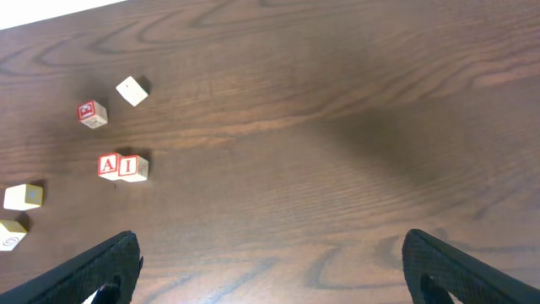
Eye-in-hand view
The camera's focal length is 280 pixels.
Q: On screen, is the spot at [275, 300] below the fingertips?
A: yes
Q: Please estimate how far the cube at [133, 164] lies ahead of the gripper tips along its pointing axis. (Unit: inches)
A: 10.8
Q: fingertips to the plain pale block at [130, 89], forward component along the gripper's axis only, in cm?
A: 36.6
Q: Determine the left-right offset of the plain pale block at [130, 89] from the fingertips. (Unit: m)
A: 0.222 left
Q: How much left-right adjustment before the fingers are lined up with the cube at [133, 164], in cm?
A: 19.3 left
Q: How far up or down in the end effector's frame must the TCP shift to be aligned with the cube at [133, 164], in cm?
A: 10.9 down
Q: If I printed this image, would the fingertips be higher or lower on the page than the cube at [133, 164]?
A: lower
